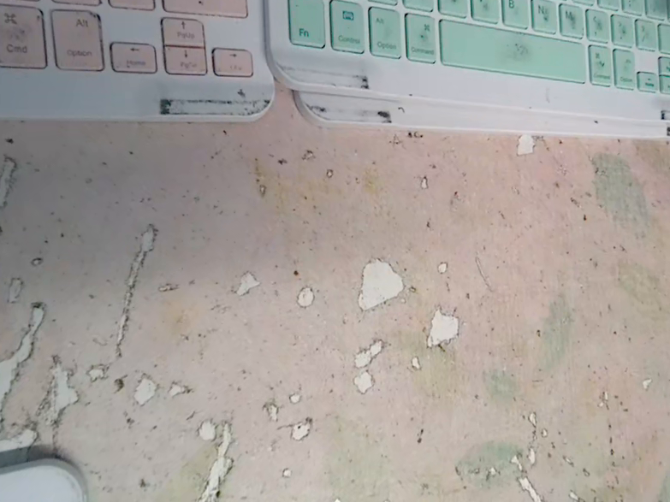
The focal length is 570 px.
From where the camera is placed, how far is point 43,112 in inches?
7.86

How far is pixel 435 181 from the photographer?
245 millimetres

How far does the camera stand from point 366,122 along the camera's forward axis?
230 mm

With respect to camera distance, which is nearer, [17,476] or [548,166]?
[17,476]

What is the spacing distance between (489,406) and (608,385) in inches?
2.81

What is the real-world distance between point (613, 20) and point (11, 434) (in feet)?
0.967

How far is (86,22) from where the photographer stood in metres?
0.202

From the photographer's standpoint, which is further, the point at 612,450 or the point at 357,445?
the point at 612,450

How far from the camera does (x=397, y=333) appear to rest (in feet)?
0.784

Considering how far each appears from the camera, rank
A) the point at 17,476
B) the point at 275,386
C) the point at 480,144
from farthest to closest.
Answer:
1. the point at 480,144
2. the point at 275,386
3. the point at 17,476

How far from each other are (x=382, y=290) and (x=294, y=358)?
0.043m

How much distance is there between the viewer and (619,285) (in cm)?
27.6

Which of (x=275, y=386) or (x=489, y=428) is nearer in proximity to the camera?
(x=275, y=386)

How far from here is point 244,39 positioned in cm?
21.7

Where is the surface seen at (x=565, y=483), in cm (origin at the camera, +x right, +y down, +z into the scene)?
(11.1, 10.4, 26.5)

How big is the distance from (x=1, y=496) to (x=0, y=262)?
0.066 m

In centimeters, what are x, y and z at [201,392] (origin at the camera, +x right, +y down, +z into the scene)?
(-4.5, 4.6, 21.7)

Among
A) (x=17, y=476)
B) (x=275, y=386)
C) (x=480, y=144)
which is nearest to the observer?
(x=17, y=476)

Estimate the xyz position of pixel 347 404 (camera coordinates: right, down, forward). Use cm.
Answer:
(0.7, 5.6, 23.2)

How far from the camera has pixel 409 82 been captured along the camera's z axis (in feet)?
0.759

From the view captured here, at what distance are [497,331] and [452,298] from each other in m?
0.027

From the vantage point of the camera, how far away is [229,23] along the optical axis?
216mm

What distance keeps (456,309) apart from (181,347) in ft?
0.362
